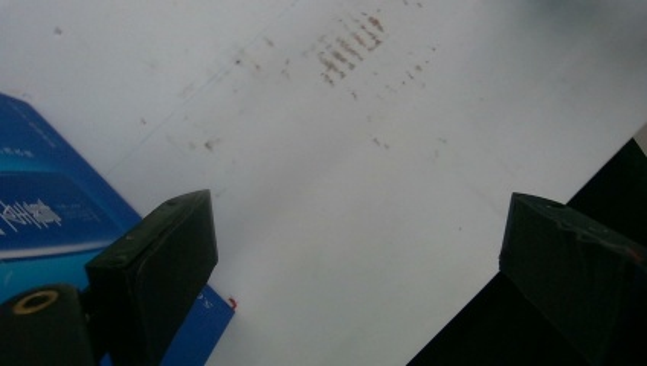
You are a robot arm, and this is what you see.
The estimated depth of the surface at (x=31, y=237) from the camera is 0.163 meters.
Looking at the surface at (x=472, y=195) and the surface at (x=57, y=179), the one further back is the surface at (x=472, y=195).
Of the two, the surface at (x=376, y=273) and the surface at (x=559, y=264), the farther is the surface at (x=376, y=273).
